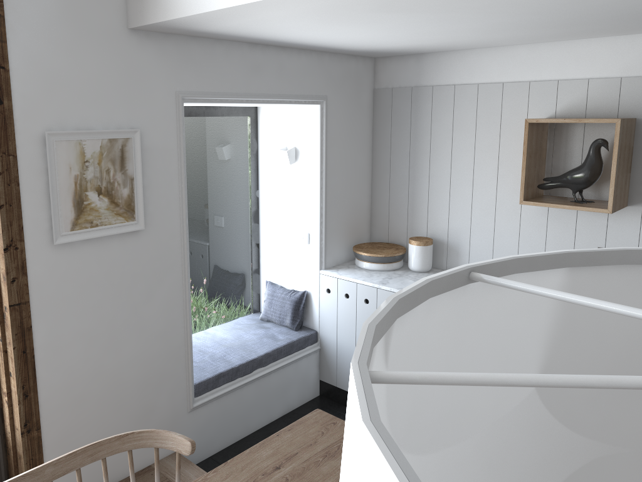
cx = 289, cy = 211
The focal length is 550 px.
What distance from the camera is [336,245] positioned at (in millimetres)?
3766

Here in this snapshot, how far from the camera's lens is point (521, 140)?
3213 millimetres

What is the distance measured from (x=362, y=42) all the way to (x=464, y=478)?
288cm

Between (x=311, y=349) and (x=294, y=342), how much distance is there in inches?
6.8

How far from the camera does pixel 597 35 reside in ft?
9.21

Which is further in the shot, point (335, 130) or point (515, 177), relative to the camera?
point (335, 130)

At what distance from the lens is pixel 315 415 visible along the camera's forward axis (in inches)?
74.9

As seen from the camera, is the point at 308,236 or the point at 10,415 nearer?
the point at 10,415

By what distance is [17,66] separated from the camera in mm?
2166

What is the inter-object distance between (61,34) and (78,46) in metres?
0.08

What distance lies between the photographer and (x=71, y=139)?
7.64 feet

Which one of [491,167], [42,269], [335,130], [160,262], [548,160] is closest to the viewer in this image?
[42,269]

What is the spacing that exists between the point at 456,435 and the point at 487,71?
3.28 m

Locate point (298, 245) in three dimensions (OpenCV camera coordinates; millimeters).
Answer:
(63, 231, 3787)

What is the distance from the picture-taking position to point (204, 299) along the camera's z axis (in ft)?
12.3

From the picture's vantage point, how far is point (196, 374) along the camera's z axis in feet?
10.2

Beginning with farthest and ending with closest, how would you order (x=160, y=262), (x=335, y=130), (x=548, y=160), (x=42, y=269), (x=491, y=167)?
1. (x=335, y=130)
2. (x=491, y=167)
3. (x=548, y=160)
4. (x=160, y=262)
5. (x=42, y=269)

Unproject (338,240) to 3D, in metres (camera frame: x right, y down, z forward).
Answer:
(0.34, 0.20, 3.78)

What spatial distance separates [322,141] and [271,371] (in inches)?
58.2

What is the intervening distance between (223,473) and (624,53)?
2732 millimetres

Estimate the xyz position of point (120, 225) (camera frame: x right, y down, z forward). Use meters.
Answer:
(-0.78, 0.07, 2.54)

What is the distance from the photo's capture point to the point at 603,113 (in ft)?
9.53

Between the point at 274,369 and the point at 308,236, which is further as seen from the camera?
the point at 308,236
